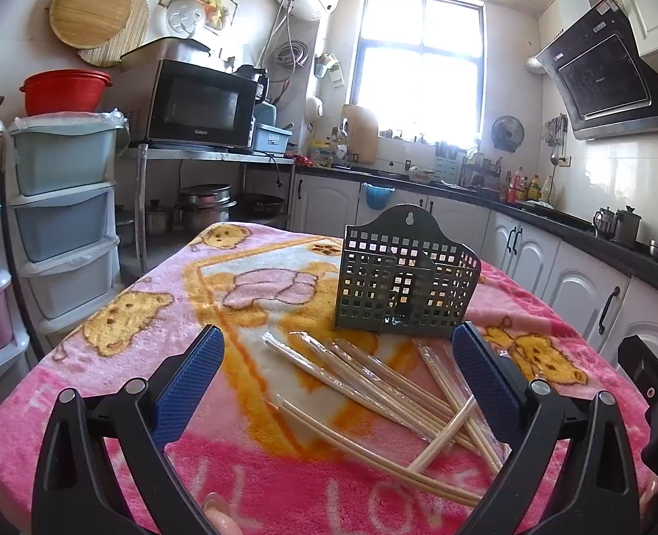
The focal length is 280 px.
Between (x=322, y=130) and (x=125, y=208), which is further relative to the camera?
(x=322, y=130)

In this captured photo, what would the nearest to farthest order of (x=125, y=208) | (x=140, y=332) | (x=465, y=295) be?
(x=140, y=332) < (x=465, y=295) < (x=125, y=208)

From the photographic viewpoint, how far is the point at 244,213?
146.0 cm

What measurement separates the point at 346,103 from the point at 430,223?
6.708 ft

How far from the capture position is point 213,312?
346 mm

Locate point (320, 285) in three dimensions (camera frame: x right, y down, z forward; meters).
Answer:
(-0.014, 0.031, 0.470)

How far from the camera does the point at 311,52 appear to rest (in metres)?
1.63

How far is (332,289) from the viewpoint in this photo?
0.46 m

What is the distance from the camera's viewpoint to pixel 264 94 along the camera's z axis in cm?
114.1

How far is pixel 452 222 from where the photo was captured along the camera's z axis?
5.107 ft

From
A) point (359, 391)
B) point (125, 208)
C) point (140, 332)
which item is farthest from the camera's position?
point (125, 208)

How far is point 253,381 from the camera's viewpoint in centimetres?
24.7

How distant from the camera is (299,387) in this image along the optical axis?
0.25 m

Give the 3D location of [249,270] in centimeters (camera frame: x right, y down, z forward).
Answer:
(-14.3, 0.5, 49.2)

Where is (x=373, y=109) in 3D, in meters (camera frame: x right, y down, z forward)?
(0.358, -1.283, 2.016)

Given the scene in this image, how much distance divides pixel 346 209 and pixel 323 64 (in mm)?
1212

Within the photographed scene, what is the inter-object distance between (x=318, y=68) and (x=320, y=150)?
67.7 centimetres

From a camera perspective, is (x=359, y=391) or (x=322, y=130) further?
(x=322, y=130)

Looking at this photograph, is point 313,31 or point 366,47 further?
point 366,47

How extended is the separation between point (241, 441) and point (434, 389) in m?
0.19

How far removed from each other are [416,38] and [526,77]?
3.388ft

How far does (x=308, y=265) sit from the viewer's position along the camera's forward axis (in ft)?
1.82

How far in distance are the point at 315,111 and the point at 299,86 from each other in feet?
0.76
